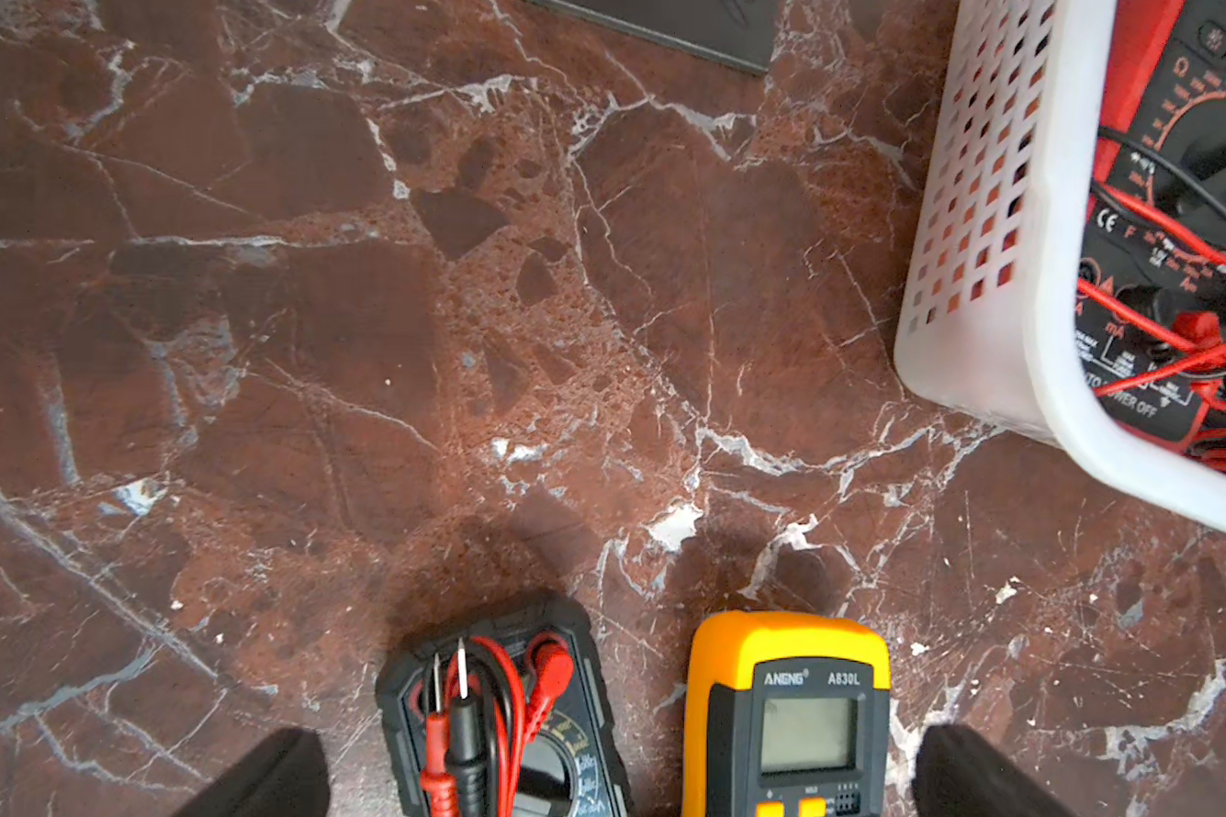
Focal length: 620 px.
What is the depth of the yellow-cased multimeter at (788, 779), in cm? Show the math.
Physical size ≈ 7.1 cm
Edge pixels: (684, 774), (884, 784)
Size in the image = √((884 - 684)² + (784 - 774)²) = 200 px
Depth = focal length × physical size / size in the image = 620 × 7.1 / 200 = 22.0 cm
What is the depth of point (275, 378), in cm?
19.8
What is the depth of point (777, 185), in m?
0.253
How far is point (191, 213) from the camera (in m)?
0.194
